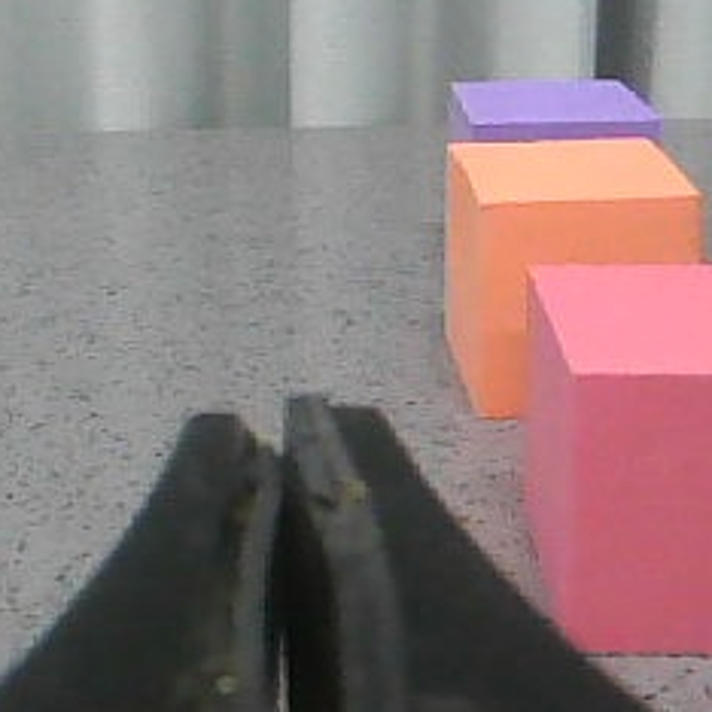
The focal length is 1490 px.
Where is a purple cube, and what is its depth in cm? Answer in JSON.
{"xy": [488, 108], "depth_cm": 49.3}
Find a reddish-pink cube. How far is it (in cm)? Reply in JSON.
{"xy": [710, 406], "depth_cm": 28.4}
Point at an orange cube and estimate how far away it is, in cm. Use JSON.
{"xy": [527, 199], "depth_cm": 39.1}
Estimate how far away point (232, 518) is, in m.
0.100
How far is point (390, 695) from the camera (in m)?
0.077
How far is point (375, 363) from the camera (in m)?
0.443
